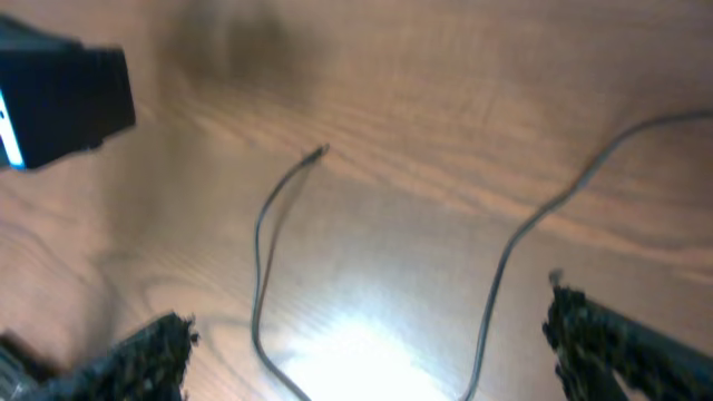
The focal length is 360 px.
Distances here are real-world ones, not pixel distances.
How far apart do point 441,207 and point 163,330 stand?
292 mm

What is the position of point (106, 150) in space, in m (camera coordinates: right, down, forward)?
(-0.361, -0.070, 0.525)

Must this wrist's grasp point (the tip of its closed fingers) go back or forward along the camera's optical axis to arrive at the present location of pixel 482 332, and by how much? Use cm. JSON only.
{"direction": "forward", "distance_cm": 22.1}

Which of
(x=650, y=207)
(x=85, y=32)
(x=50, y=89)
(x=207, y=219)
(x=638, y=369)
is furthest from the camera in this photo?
(x=85, y=32)

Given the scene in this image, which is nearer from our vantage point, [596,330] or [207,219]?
[596,330]

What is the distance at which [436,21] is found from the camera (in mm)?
370

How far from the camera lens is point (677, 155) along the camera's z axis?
283 millimetres

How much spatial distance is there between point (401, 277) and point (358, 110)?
0.180m

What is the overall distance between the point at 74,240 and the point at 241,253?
0.983 feet

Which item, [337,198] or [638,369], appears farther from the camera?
[337,198]

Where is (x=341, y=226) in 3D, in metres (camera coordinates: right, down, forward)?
(-0.012, 0.029, 0.377)

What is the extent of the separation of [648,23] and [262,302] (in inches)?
17.62

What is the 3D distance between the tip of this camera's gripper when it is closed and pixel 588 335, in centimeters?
5.4

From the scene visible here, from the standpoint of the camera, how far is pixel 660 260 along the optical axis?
0.278m

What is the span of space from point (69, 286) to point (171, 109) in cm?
29.7

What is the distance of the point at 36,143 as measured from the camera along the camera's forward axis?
237mm

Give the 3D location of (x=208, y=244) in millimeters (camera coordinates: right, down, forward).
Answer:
(-174, 55, 435)

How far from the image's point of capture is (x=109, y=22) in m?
0.563

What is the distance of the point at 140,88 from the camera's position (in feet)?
1.693

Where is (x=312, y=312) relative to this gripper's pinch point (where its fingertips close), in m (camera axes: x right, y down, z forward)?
(-0.042, 0.083, 0.281)

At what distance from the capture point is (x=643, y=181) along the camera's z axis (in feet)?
0.949

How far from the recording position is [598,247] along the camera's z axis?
0.964ft

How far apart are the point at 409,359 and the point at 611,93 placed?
29.4 centimetres

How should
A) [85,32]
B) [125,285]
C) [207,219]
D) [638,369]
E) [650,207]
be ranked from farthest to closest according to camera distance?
[85,32]
[125,285]
[207,219]
[650,207]
[638,369]

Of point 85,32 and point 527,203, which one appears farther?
point 85,32

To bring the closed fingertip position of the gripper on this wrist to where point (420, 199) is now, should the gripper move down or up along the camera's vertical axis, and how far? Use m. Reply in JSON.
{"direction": "up", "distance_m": 0.034}

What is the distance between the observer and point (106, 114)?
303mm
